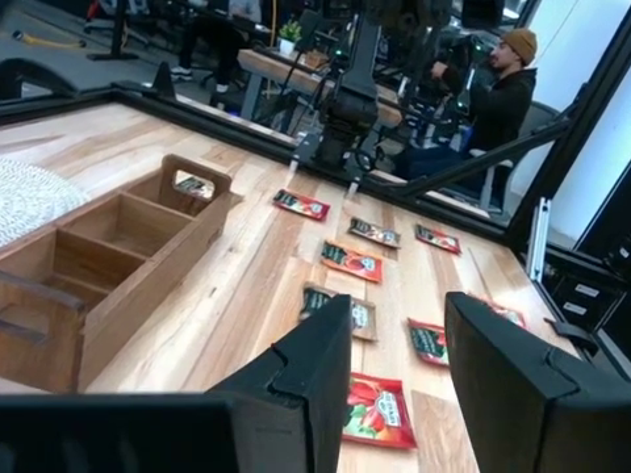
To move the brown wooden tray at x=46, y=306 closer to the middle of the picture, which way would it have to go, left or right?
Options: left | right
right
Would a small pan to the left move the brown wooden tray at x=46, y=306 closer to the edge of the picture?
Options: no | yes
no
